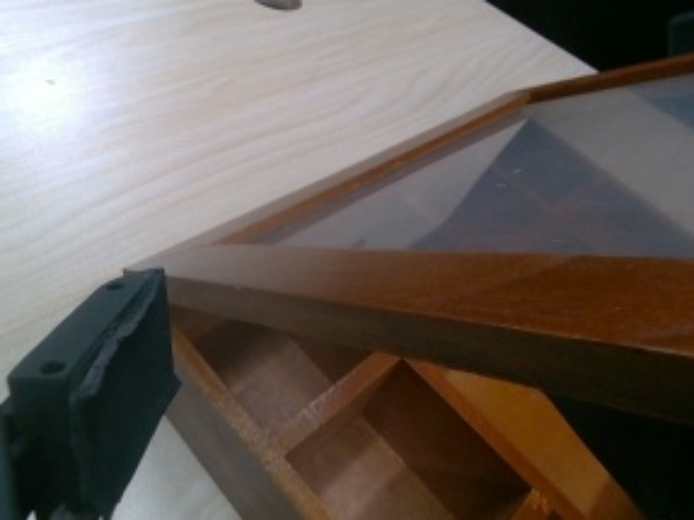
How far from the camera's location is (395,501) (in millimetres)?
200

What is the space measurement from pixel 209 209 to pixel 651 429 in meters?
0.235

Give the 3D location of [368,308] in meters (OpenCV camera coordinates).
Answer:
(0.003, 0.008, 0.087)

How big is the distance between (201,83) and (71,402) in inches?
12.47

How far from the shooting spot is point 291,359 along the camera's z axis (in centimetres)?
22.4

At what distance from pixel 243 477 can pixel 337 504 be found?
4.9 centimetres

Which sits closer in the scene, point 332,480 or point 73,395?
point 73,395

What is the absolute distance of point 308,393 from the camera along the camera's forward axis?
21.6 cm

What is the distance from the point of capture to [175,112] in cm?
31.4

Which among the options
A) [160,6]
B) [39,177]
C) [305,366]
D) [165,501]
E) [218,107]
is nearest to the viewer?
[165,501]

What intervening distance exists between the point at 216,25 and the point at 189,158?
0.520ft

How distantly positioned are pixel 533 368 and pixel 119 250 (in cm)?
21.5

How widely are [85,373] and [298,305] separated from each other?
0.045m

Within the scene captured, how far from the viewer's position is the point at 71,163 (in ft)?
0.866

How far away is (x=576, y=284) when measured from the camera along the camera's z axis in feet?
0.247

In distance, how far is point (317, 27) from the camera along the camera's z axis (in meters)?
0.440

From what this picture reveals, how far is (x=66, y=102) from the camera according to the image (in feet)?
0.956

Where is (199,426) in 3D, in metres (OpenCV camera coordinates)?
(-0.050, 0.056, 0.172)

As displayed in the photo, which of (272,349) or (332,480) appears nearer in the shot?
(332,480)

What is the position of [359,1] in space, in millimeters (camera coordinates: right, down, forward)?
(10, -243, 496)

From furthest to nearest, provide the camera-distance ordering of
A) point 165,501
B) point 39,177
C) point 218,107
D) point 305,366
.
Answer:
point 218,107
point 39,177
point 305,366
point 165,501

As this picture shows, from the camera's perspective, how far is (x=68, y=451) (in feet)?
0.203
